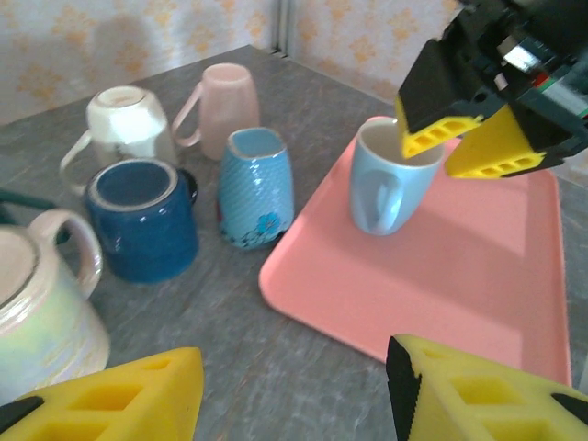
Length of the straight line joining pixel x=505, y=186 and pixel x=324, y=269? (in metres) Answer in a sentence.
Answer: In the real scene, pixel x=505, y=186 and pixel x=324, y=269 are separated by 0.29 m, point to point.
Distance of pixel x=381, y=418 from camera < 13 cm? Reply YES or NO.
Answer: NO
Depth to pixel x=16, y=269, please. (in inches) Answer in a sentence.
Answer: Measured from the camera, pixel x=16, y=269 is 8 in away.
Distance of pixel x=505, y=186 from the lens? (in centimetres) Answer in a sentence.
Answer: The z-distance from the camera to pixel x=505, y=186 is 48 cm.
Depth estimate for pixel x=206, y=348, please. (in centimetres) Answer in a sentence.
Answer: In camera coordinates, pixel x=206, y=348 has a depth of 30 cm.
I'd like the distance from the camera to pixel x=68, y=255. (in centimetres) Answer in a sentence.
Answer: The camera is separated from pixel x=68, y=255 by 35 cm.
